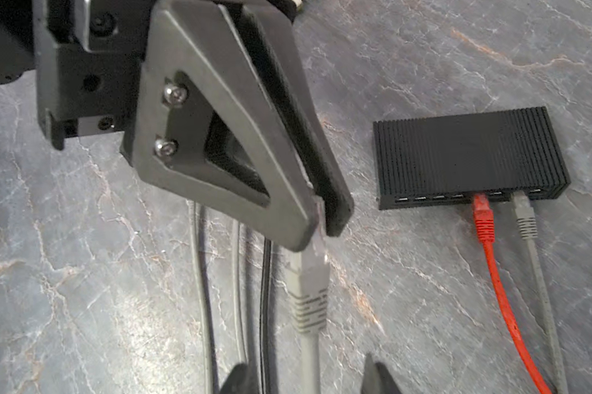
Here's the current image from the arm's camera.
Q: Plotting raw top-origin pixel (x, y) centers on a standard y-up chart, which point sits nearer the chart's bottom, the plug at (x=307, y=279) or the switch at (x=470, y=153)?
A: the switch
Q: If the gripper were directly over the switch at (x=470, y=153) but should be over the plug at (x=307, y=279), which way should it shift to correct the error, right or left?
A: left
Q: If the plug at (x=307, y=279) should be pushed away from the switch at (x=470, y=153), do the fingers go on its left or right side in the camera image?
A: right
